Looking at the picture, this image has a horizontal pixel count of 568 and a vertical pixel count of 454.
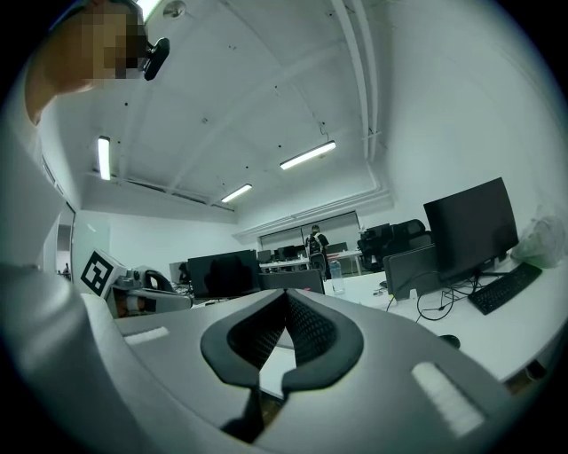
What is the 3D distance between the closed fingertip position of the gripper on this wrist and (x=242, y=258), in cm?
92.6

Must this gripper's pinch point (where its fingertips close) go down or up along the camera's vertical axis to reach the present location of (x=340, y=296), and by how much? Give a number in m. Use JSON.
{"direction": "down", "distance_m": 0.468}

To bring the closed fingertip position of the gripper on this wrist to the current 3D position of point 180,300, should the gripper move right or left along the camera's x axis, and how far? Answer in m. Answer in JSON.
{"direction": "left", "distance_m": 0.168}

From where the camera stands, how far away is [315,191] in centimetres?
395.4

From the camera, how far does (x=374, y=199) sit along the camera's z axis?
3.179 meters

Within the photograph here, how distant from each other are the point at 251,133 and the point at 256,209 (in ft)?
10.001

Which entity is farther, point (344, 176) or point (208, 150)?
point (344, 176)

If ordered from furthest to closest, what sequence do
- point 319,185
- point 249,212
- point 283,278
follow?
1. point 249,212
2. point 319,185
3. point 283,278

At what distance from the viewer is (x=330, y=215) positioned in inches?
153.46

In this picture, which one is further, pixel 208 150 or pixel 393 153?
pixel 208 150

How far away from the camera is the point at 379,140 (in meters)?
2.343

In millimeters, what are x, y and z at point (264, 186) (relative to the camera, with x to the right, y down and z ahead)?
(-731, -1295, 4514)

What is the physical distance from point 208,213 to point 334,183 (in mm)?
4474

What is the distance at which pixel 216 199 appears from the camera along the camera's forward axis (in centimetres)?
440.9

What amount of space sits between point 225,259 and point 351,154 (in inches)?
153.41

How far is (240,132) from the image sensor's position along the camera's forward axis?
90.12 inches

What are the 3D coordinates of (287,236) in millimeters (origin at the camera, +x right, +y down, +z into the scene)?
(39, 437, 4671)

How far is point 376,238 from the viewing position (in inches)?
92.29

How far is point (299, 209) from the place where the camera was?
421.4cm

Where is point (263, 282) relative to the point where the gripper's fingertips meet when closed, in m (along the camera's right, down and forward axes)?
(-0.168, 0.396, 0.862)

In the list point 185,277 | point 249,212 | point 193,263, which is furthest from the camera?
point 249,212

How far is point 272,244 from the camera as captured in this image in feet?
16.275

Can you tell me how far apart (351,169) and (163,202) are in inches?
224.56

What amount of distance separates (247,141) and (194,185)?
2.385m

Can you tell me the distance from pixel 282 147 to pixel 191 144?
6.663 ft

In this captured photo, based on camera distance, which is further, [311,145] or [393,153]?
[311,145]

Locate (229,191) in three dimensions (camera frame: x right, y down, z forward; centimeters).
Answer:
(-187.0, -108.7, 416.6)
